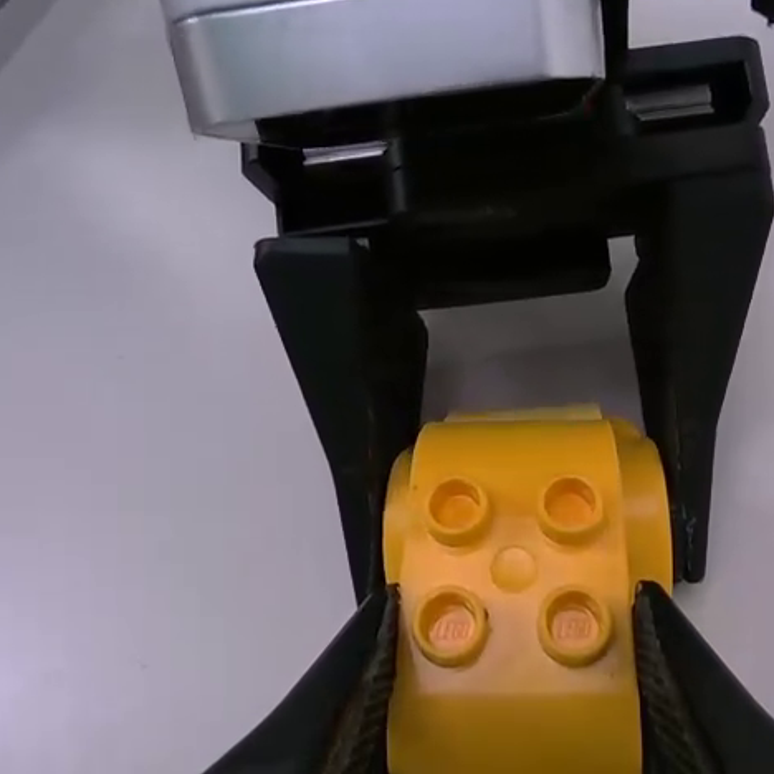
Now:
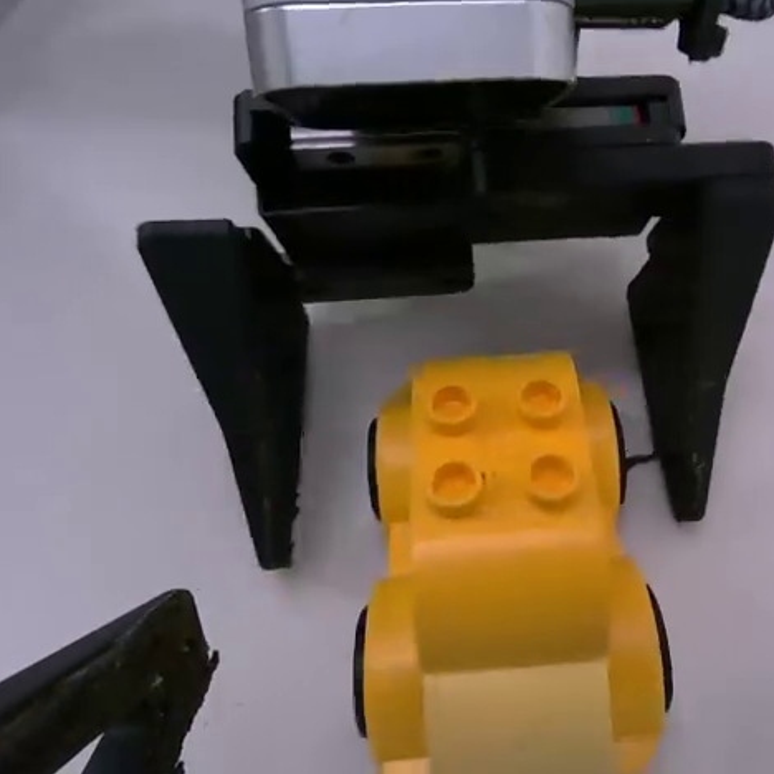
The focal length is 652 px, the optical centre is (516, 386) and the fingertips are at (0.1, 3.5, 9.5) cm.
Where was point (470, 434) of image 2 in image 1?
[478, 544]
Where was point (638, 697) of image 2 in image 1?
out of view
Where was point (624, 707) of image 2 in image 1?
out of view
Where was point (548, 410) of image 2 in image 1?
[577, 524]
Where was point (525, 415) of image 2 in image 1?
[548, 526]
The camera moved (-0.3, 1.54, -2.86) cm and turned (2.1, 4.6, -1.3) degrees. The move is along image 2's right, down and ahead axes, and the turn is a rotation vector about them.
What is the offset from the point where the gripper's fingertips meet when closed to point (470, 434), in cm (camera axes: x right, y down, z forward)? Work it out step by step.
Match in image 1: (478, 544)
Lens distortion: small
Without the rotation = (478, 544) rotated by (-2.1, -4.6, 1.3) degrees = (421, 569)
Parallax in y = 569 - 434 = 135 px
Pixels from centre = 569 - 386 = 183 px
Depth = (focal length × move down - pixels from centre × move ahead) / parallax = (652 × 1.54 - 183 × (-2.86)) / 135 = (1004.08 - (-523.38)) / 135 = 1527.46 / 135 = 11.3 cm
Right of the camera = (x - centre x) × depth / focal length = (470 - 516) × 11.3 / 652 = -0.8 cm
Down from the camera = (y - centre y) × depth / focal length = (434 - 386) × 11.3 / 652 = 0.8 cm
Offset = (right, down, depth) - fingertips = (-0.8, 0.8, 11.3) - (0.1, 3.5, 9.5) = (-0.9, -2.7, 1.8) cm
Between the fingers? no
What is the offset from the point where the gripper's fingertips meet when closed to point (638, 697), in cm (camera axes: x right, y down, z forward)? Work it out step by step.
Match in image 1: out of view, so can't triangulate
Depth ≈ 10.6 cm
Right of the camera = (x - centre x) × depth / focal length = (638 - 516) × 10.6 / 652 = 2.0 cm
Down from the camera = (y - centre y) × depth / focal length = (697 - 386) × 10.6 / 652 = 5.1 cm
Offset = (right, down, depth) - fingertips = (2.0, 5.1, 10.6) - (0.1, 3.5, 9.5) = (1.9, 1.6, 1.1) cm
Between the fingers? no
